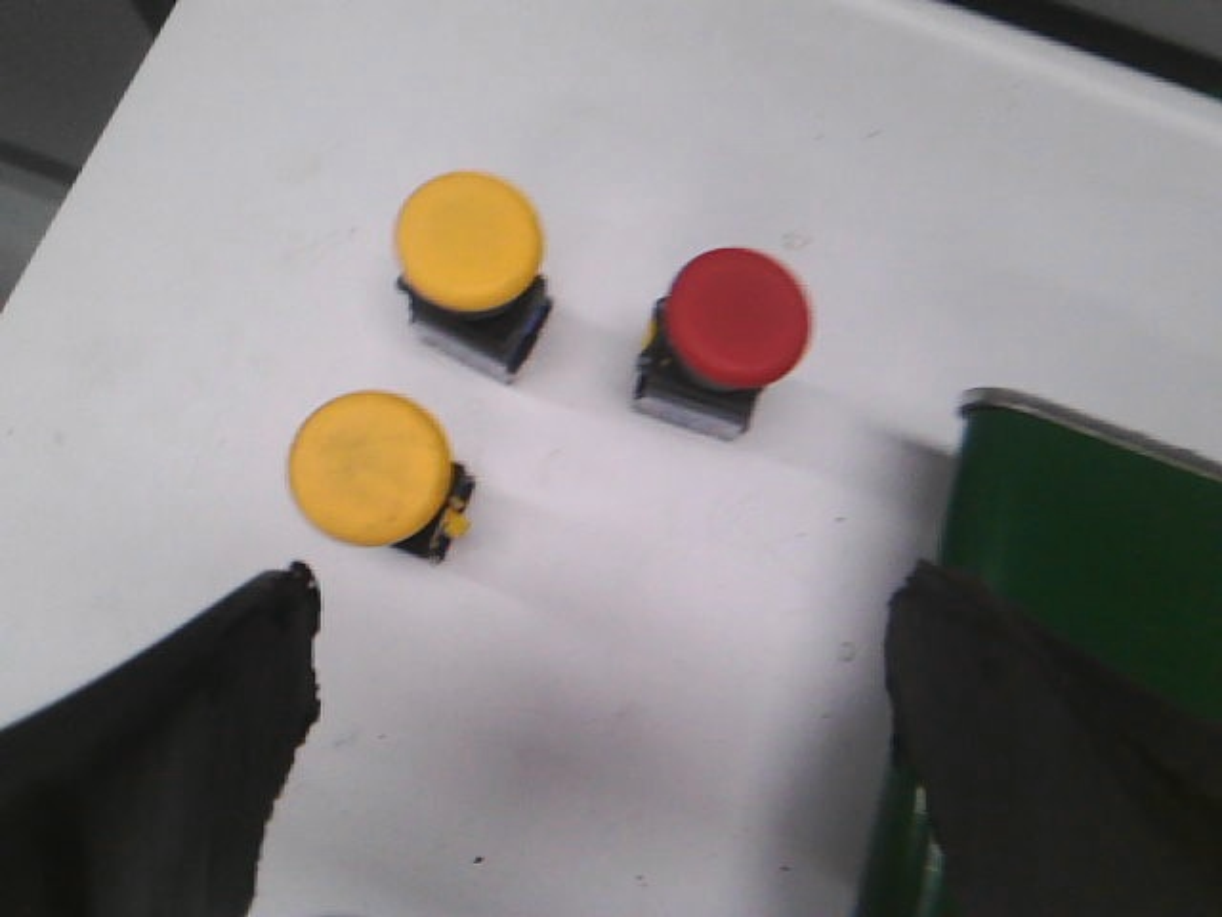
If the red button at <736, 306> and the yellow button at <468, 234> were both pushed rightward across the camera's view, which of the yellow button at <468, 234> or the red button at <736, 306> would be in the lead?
the red button
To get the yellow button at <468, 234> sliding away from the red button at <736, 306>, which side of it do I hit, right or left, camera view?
right
